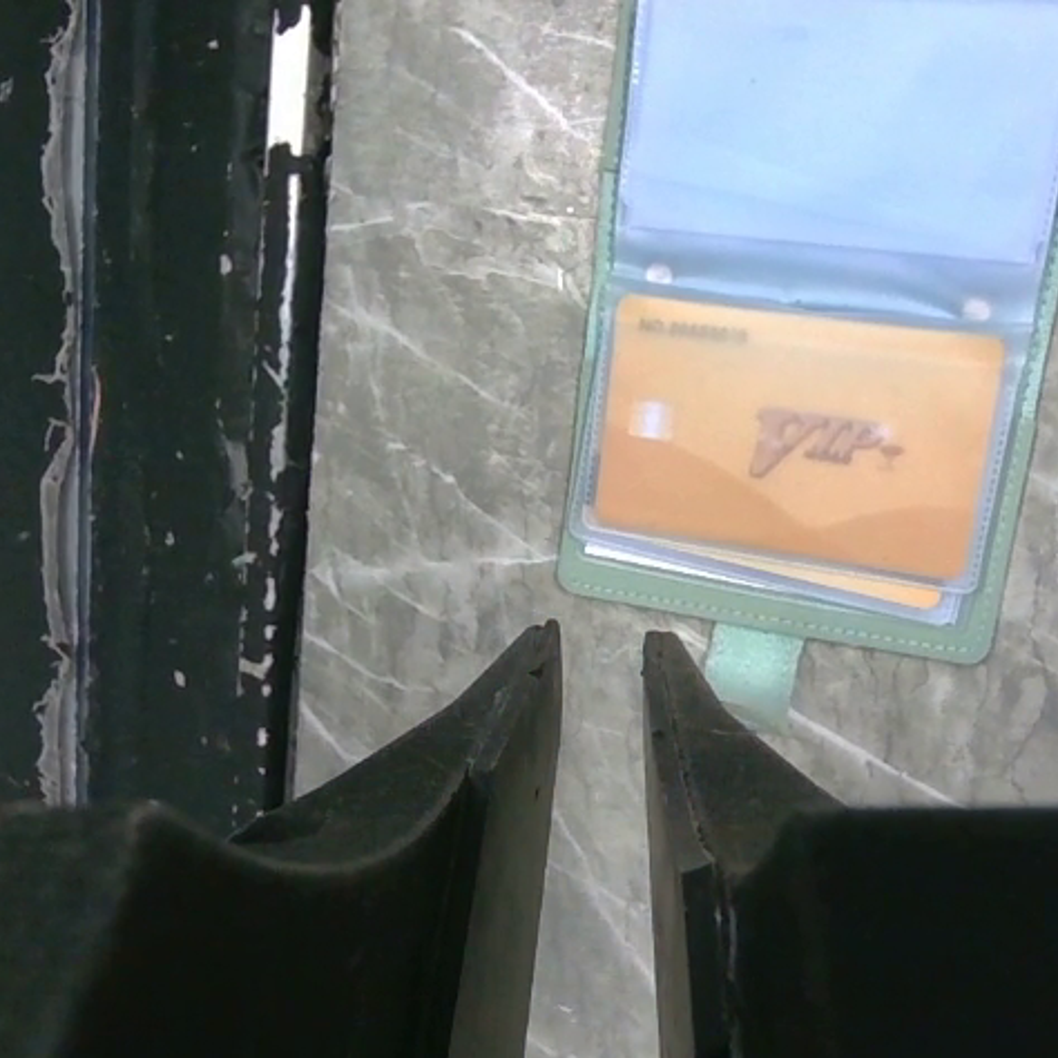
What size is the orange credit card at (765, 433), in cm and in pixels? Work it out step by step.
True size: about 8.7 cm
Edges: (605, 413), (988, 461)
Size in the image = sqrt((988 - 605)^2 + (461 - 413)^2) = 386 px
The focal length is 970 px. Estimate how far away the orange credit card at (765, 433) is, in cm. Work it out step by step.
Depth = focal length * true size / size in the image = 970 * 8.7 / 386 = 21.9 cm
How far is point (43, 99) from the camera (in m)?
0.252
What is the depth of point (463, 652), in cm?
25.9
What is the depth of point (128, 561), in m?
0.277
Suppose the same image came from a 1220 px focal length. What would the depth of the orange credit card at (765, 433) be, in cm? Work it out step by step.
Depth = focal length * true size / size in the image = 1220 * 8.7 / 386 = 27.5 cm
